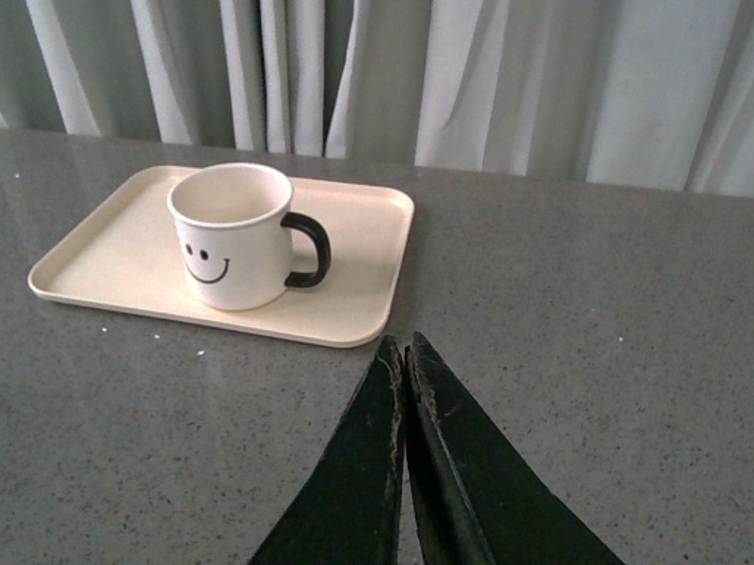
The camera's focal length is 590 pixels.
Prompt: Sideways adjustment for the mug at [229, 209]?
[1] 12 cm to the left [2] 12 cm to the right
Response: 1

